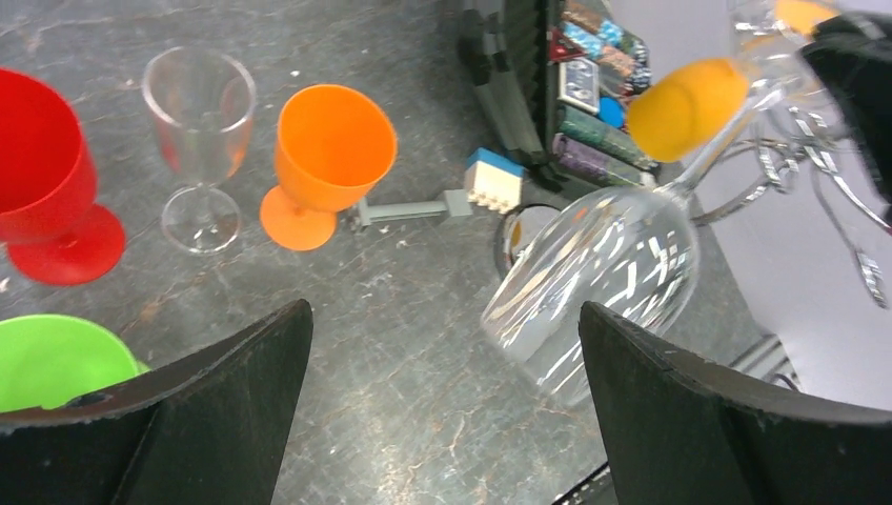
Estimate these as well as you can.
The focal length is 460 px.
<question>If the orange goblet seen at (x=336, y=142) tows the red goblet seen at (x=60, y=231) behind it, which way is the pair heading in the image, right or left?
(a) right
(b) left</question>
<answer>a</answer>
<question>Which should a helper touch first if told to work through the objects from left to right in this photo, the orange goblet seen at (x=336, y=142) or the red goblet seen at (x=60, y=231)?
(a) the red goblet
(b) the orange goblet</question>
<answer>a</answer>
